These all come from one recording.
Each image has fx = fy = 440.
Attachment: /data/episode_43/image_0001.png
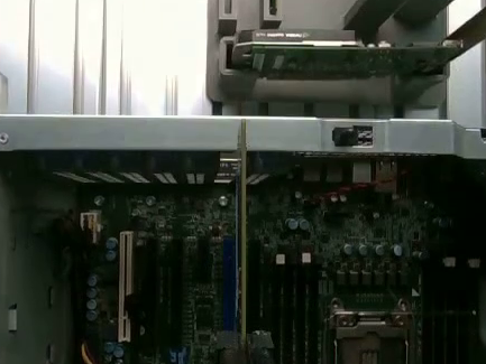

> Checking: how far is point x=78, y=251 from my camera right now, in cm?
32.1 centimeters.
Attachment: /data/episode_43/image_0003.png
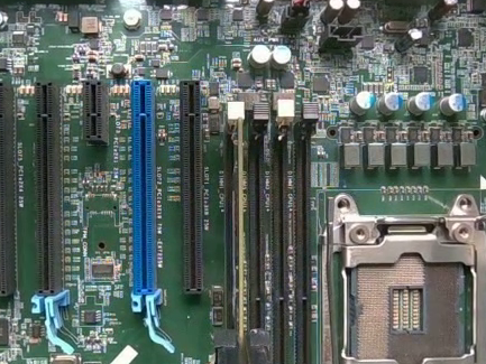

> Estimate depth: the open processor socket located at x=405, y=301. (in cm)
20.0 centimeters.
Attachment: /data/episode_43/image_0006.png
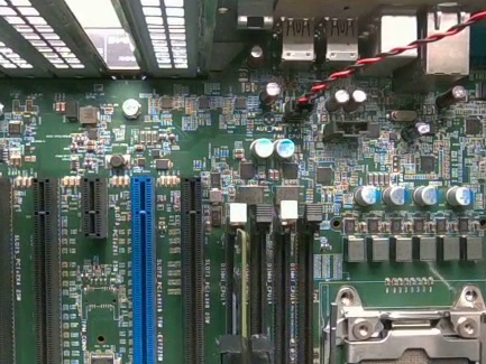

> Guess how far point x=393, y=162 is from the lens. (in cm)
19.9 centimeters.
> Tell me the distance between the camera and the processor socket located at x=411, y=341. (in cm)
19.1 centimeters.
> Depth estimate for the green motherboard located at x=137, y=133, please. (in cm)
18.9 centimeters.
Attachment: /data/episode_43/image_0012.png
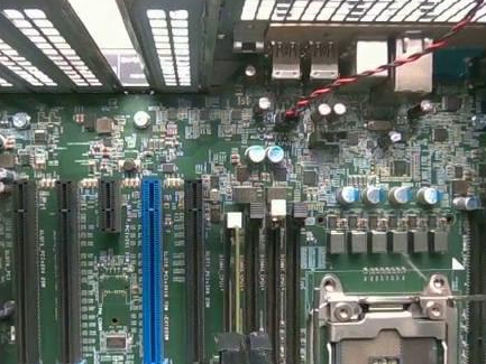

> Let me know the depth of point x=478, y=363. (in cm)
22.5 centimeters.
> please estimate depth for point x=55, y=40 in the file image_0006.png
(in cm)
14.3 centimeters.
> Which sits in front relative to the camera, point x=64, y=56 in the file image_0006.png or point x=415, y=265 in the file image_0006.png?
Point x=64, y=56 in the file image_0006.png.
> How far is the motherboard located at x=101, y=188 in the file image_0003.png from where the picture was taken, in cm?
19.0 centimeters.
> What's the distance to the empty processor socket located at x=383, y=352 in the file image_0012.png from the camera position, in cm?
22.2 centimeters.
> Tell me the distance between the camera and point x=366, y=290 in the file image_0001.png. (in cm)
36.5 centimeters.
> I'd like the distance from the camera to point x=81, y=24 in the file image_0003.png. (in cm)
19.2 centimeters.
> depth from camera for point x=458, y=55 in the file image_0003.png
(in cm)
21.0 centimeters.
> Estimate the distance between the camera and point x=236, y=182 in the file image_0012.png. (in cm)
22.0 centimeters.
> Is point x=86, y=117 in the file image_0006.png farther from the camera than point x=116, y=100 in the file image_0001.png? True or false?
False.
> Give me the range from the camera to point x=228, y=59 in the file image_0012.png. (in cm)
21.3 centimeters.
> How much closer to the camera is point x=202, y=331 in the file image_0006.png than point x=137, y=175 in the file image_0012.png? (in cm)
3.0 centimeters.
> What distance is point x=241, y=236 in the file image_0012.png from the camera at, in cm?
21.6 centimeters.
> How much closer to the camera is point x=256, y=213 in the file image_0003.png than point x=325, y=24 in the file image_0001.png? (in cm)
19.5 centimeters.
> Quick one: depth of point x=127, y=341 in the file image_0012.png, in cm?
21.2 centimeters.
